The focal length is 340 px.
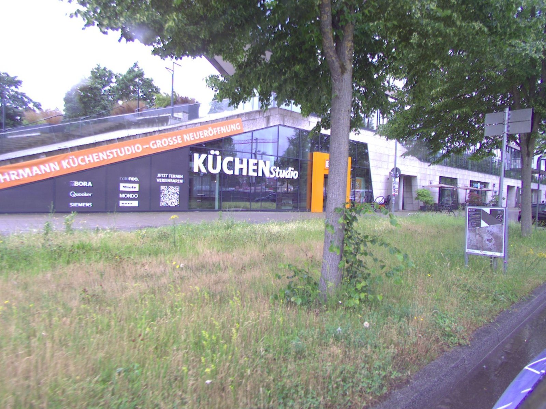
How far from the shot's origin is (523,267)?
22.1 ft

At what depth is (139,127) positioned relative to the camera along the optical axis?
20083mm

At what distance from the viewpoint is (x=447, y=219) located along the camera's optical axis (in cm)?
1493

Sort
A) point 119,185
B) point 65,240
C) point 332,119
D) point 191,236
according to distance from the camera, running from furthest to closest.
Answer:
point 119,185, point 191,236, point 65,240, point 332,119

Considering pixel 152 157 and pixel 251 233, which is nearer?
pixel 251 233

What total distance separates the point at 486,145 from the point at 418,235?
641cm

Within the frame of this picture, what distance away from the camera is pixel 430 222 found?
1461 cm

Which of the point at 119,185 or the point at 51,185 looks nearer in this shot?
the point at 51,185

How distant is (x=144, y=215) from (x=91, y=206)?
2.57m

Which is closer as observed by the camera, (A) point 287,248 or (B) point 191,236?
(A) point 287,248

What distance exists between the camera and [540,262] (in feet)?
23.6

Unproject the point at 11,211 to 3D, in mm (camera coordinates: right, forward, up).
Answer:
(-10237, 12936, -267)

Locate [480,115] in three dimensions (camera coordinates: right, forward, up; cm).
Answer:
(707, 1175, 295)

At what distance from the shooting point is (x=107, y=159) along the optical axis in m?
15.0

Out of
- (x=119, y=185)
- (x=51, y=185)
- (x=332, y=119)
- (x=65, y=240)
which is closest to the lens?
(x=332, y=119)

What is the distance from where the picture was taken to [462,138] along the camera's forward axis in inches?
536

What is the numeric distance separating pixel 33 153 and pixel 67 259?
10.4m

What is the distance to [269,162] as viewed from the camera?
2064 cm

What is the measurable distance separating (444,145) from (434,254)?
8375mm

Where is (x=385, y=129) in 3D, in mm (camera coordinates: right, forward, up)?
(4139, 12597, 2667)

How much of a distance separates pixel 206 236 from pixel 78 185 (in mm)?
9334

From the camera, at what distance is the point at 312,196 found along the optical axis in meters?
23.5

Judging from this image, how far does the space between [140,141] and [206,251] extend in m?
11.3
